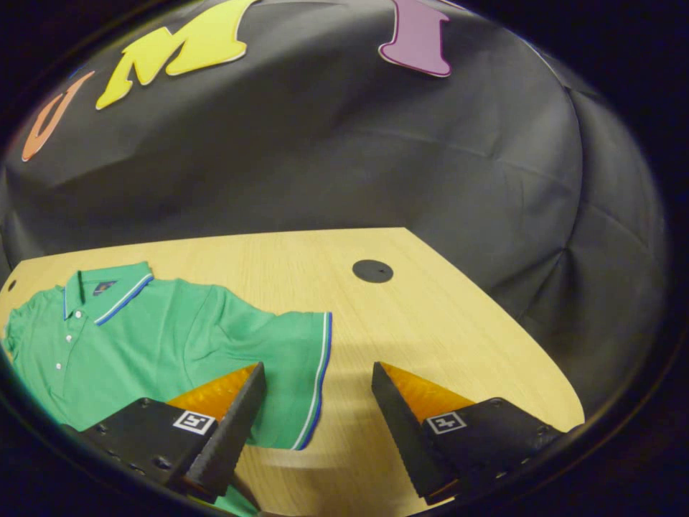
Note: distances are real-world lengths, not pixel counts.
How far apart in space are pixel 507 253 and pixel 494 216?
0.332 ft

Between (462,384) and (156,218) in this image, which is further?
(156,218)

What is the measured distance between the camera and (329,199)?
39.0cm

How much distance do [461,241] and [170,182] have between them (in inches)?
22.45

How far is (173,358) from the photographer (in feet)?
0.439

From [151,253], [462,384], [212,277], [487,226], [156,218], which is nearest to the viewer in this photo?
[462,384]

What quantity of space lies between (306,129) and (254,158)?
3.79 inches

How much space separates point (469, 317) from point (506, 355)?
74mm

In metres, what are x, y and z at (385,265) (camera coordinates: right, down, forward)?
(0.058, 0.011, 0.325)

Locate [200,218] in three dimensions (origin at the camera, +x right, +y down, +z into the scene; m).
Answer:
(-0.259, -0.086, 0.355)

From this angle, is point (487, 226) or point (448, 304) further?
point (487, 226)

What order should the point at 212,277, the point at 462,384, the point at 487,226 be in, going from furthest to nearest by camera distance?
1. the point at 487,226
2. the point at 212,277
3. the point at 462,384

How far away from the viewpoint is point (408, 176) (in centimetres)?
37.9

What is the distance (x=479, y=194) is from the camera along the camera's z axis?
0.382 meters

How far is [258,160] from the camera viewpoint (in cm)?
31.7

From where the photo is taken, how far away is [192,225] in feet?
1.174

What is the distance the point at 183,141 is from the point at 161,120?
0.216ft

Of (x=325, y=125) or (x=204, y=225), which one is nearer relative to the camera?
(x=325, y=125)

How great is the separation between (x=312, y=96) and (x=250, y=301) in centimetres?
33.5

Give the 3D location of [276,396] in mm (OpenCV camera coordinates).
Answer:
(-45, 109, 128)

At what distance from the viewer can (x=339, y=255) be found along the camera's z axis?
336 millimetres

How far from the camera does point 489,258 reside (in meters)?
0.434

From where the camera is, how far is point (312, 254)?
0.330 m
